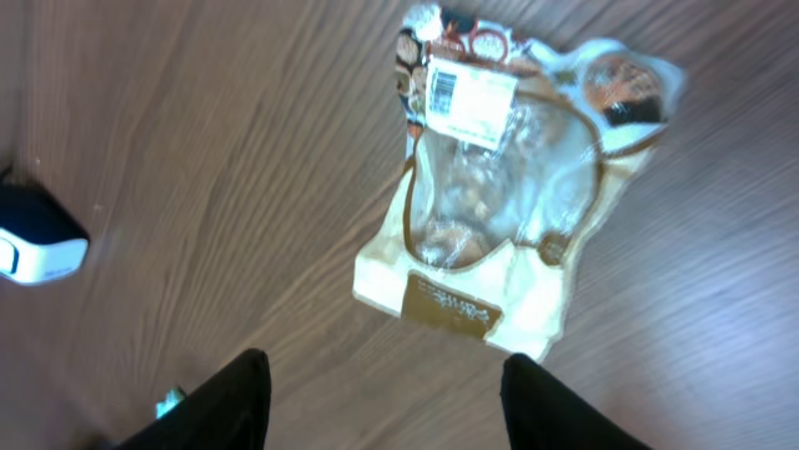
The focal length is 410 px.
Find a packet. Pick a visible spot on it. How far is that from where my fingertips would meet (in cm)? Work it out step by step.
Where the fingertips would meet: pixel (394, 372), depth ≈ 9.5 cm
Packet: pixel (537, 123), depth ≈ 21.8 cm
Forward = object depth - fingertip depth = 21.8 - 9.5 = 12.3 cm
Right of the fingertips ≈ 7.7 cm
Down from the fingertips ≈ -8.9 cm
Total distance = √(forward² + right² + down²) = √(12.3² + 7.7² + (-8.9)²) = 17.0 cm
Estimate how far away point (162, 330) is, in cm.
52.2
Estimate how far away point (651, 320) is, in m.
0.263
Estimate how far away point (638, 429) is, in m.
0.298
